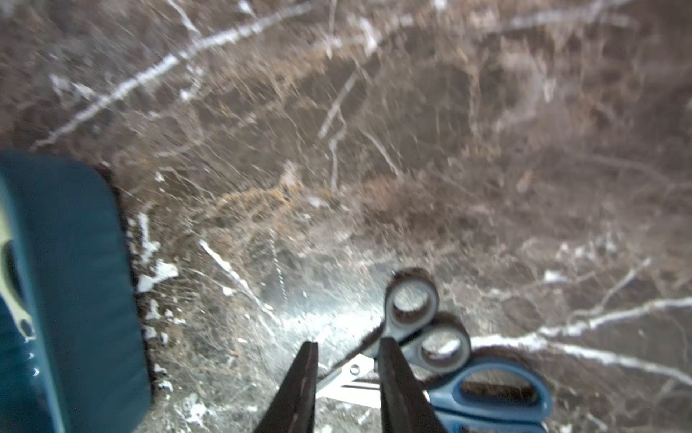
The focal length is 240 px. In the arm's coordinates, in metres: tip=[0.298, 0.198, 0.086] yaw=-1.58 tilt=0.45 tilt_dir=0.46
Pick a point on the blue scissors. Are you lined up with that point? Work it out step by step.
Blue scissors: pixel (462, 409)
Where the gripper would land: (367, 288)
Gap right in the picture ~ 0.062 m
Gap up in the picture ~ -0.066 m
Picture right, in the arm's axes = (cos(yaw), sin(yaw)) = (cos(-1.58), sin(-1.58)) = (-0.009, -1.000)
Picture up, in the arm's axes = (-sin(yaw), cos(yaw)) = (1.000, -0.009)
Move = gap right * picture right + gap up * picture up = 0.062 * (-0.009, -1.000) + (-0.066) * (1.000, -0.009) = (-0.067, -0.061) m
New position = tip + move = (0.298, 0.198) + (-0.067, -0.061) = (0.231, 0.137) m
Distance to move = sqrt((-0.067)**2 + (-0.061)**2) = 0.091 m
Lined up (within 0.02 m)? 0.091 >= 0.02, so no
